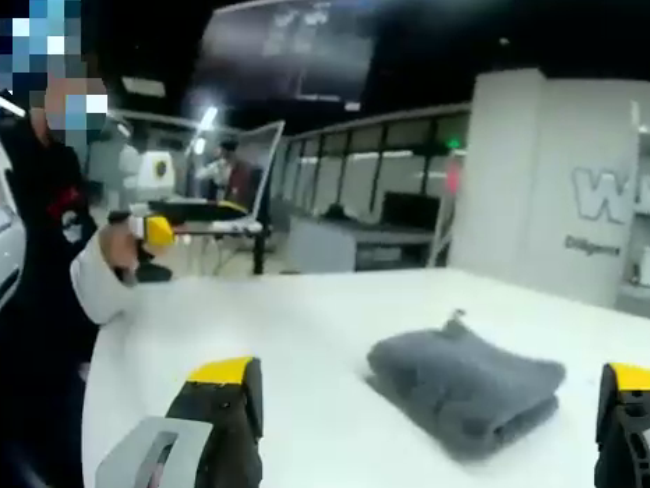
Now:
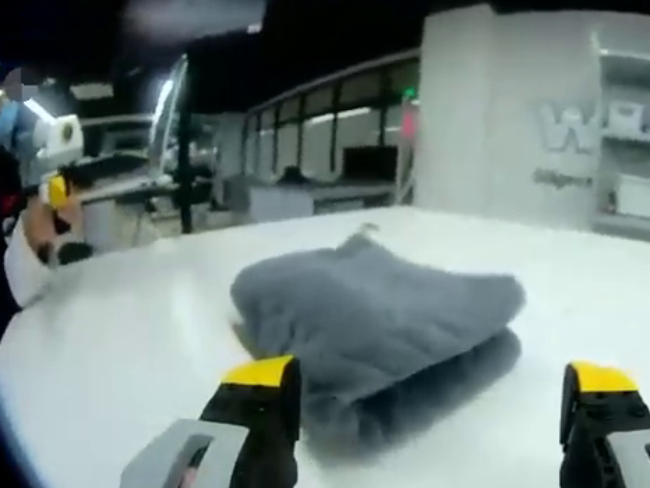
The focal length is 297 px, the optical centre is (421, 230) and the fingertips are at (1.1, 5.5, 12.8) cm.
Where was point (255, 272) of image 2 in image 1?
[392, 346]
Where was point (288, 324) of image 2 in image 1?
[439, 388]
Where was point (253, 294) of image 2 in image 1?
[398, 365]
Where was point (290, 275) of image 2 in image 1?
[428, 353]
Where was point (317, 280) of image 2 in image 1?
[452, 362]
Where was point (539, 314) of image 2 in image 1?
[573, 383]
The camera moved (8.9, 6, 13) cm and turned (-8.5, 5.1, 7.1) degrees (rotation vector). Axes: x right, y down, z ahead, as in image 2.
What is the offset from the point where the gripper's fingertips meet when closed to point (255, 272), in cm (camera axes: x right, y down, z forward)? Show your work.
Same point in image 1: (392, 346)
Lens distortion: too large to triangulate
Depth ≈ 20.8 cm
Right of the camera ≈ -13.2 cm
Down from the camera ≈ 3.4 cm
From the fingertips = (right, down, depth) - fingertips = (-13.2, 3.4, 20.8) - (1.1, 5.5, 12.8) = (-14.3, -2.1, 8.0) cm
Between the fingers? no
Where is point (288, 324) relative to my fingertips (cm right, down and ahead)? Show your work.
Same point in image 1: (439, 388)
Lens distortion: too large to triangulate
Depth ≈ 15.4 cm
Right of the camera ≈ -7.8 cm
Down from the camera ≈ 5.5 cm
From the fingertips = (right, down, depth) - fingertips = (-7.8, 5.5, 15.4) - (1.1, 5.5, 12.8) = (-8.9, 0.0, 2.6) cm
Between the fingers? no
